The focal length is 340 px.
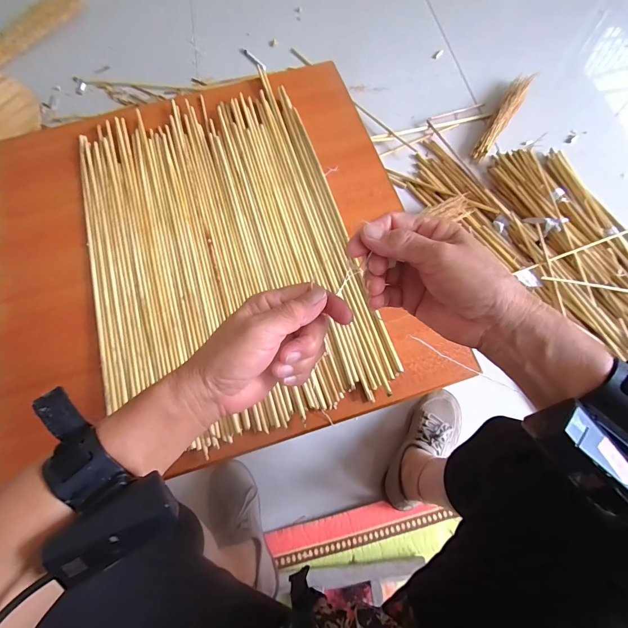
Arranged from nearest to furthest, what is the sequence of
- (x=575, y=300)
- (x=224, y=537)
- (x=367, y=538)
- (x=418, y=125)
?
(x=224, y=537)
(x=367, y=538)
(x=575, y=300)
(x=418, y=125)

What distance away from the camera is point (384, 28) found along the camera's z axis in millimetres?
1144

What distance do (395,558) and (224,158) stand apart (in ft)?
2.657

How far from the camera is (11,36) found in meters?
1.077

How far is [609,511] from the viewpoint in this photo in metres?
0.191

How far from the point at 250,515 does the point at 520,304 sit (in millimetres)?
579

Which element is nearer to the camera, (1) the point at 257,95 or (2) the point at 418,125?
(1) the point at 257,95

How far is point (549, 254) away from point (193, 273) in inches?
31.04

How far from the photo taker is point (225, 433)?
476mm

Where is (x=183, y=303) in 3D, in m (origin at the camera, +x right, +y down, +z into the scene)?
(-0.210, -0.018, 0.545)

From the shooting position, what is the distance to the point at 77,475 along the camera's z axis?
0.747ft

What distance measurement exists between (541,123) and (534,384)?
3.485ft

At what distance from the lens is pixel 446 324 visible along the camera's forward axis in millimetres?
260

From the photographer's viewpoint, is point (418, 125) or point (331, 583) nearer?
point (331, 583)

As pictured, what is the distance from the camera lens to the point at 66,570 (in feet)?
0.652

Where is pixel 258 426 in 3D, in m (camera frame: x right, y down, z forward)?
(-0.078, 0.157, 0.475)

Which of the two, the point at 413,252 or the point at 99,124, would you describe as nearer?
the point at 413,252

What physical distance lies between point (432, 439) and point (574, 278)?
1.698 ft

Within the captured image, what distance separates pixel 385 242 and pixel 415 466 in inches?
18.76

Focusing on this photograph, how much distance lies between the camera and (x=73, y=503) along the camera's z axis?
0.742 ft

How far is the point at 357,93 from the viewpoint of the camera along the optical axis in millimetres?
1012

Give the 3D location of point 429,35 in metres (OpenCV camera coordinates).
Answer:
(0.381, -0.921, 1.121)

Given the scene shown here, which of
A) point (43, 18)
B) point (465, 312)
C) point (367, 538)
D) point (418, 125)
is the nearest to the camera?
point (465, 312)
